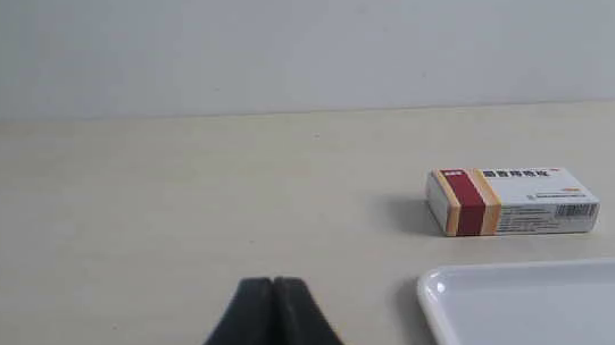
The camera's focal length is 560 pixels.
(1) How far am I from the box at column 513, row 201, measured at the fingertips? Measure in inches. Round it. Answer in a sentence.
Solution: That's about 16 inches.
